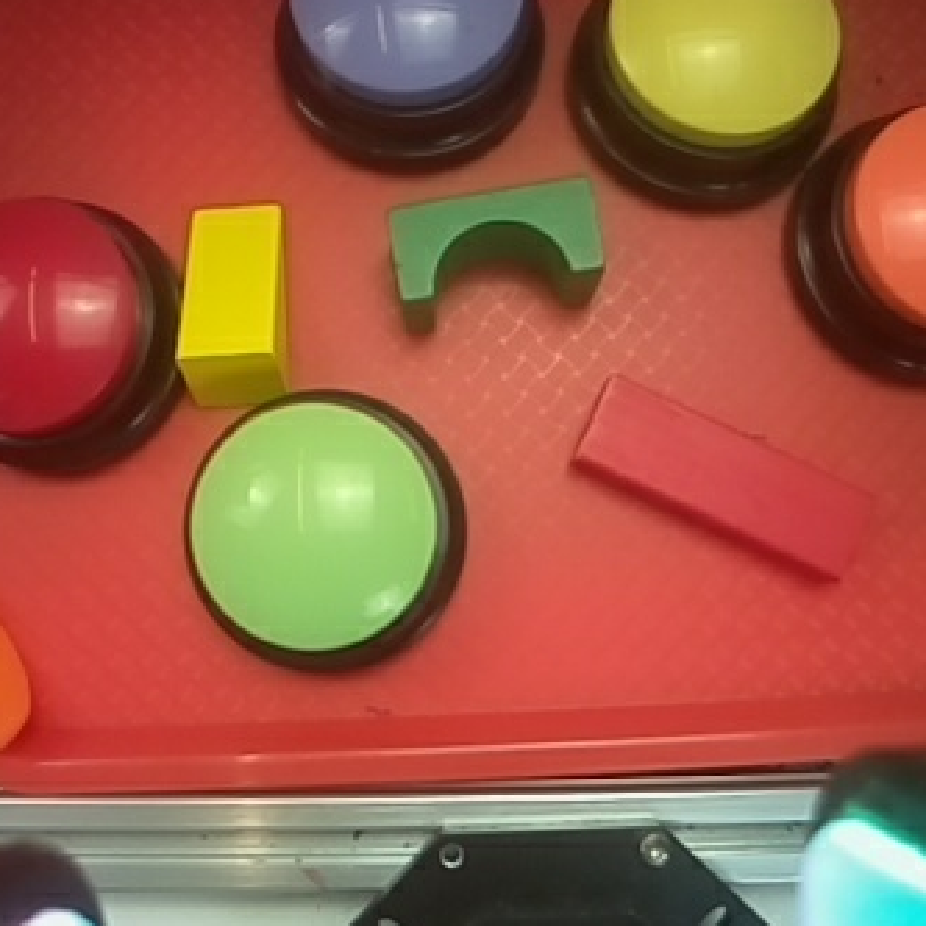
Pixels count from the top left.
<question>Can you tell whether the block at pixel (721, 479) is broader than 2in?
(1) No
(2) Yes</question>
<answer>1</answer>
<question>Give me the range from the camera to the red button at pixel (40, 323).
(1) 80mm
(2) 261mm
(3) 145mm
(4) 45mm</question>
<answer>2</answer>
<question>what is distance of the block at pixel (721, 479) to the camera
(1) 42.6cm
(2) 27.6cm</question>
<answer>2</answer>
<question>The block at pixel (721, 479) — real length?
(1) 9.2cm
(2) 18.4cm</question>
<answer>1</answer>
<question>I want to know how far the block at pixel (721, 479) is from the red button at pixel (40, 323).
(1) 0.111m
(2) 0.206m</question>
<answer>2</answer>
